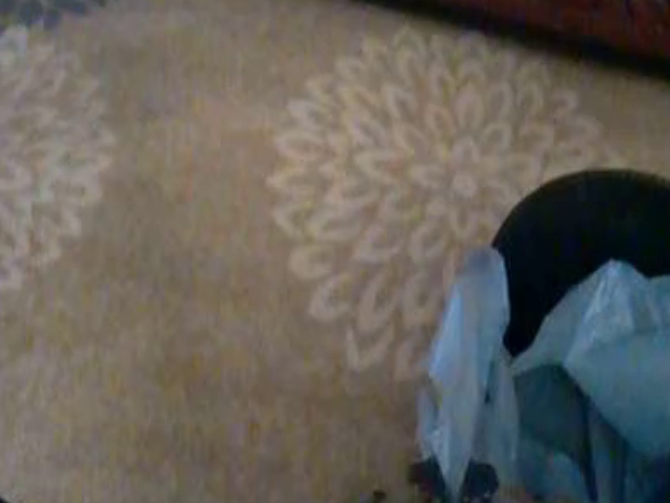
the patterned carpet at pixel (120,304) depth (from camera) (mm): 572
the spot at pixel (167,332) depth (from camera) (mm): 559
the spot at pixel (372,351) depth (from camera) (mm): 553
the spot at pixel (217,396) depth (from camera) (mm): 528
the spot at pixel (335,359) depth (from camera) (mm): 548
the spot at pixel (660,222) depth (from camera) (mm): 334
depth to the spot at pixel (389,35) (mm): 784
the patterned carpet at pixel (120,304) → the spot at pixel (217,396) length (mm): 122
